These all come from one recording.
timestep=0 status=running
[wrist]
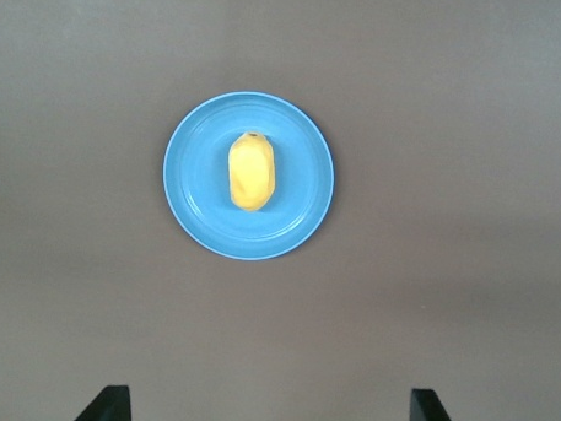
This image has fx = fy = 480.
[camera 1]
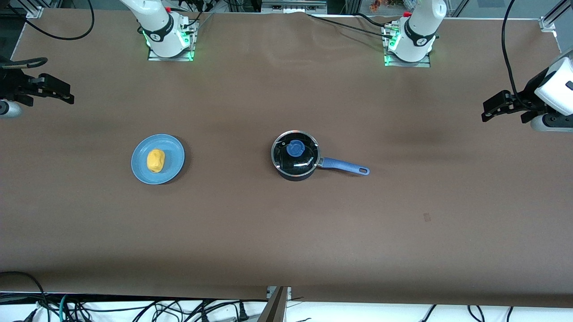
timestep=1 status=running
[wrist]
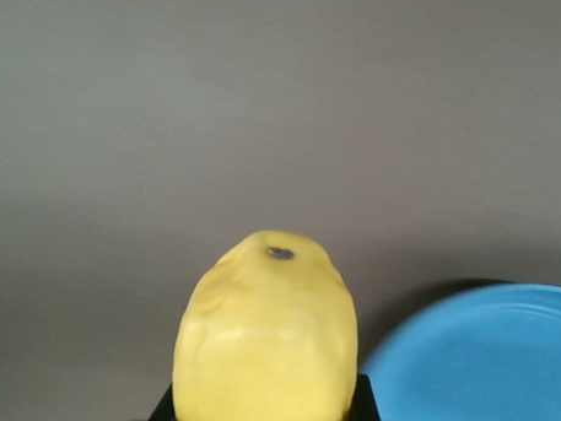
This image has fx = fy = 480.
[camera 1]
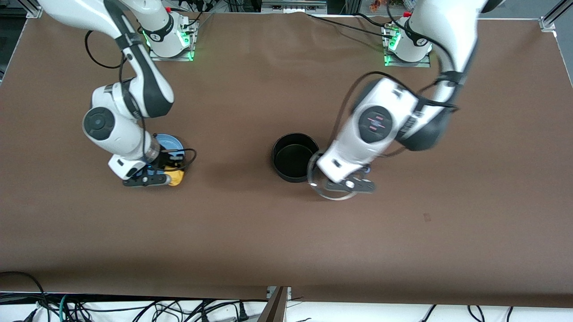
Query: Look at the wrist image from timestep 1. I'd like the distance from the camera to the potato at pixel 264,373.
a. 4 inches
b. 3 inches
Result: a. 4 inches
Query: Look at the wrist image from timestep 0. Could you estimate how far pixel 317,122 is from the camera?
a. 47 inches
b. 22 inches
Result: b. 22 inches
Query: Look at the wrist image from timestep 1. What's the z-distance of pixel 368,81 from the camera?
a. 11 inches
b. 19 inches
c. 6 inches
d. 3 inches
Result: a. 11 inches
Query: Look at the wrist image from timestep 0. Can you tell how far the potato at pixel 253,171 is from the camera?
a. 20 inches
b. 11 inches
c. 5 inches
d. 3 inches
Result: a. 20 inches
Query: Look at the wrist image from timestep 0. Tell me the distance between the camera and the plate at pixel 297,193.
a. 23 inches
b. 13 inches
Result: a. 23 inches
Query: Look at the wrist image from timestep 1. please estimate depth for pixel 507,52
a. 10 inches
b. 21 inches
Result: a. 10 inches
